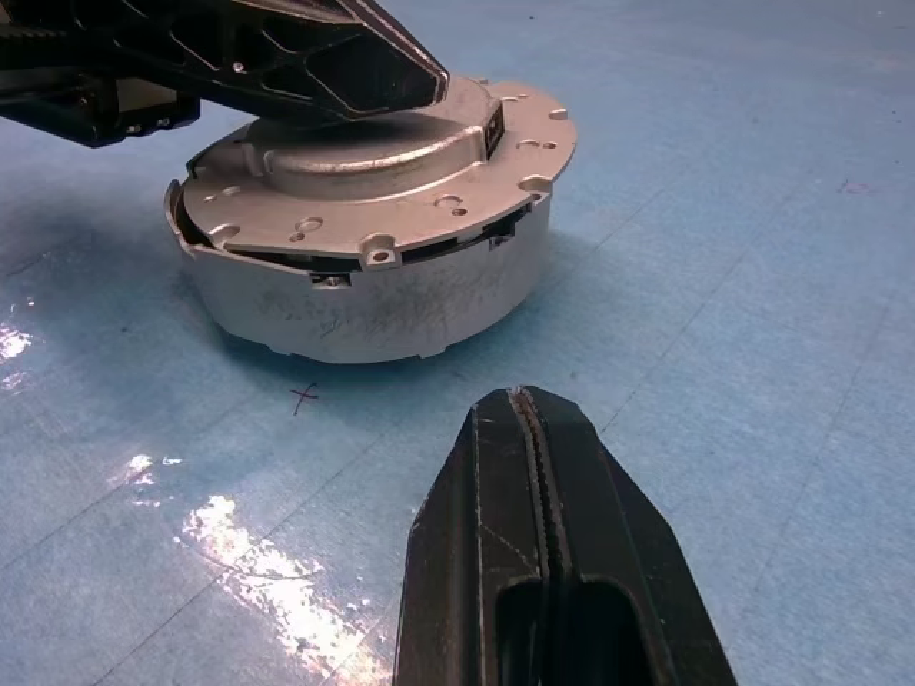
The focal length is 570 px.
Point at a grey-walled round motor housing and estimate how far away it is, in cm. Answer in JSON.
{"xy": [379, 239], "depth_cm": 10.8}
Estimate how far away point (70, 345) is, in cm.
15.0
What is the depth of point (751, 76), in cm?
27.3
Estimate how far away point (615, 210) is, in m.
0.19
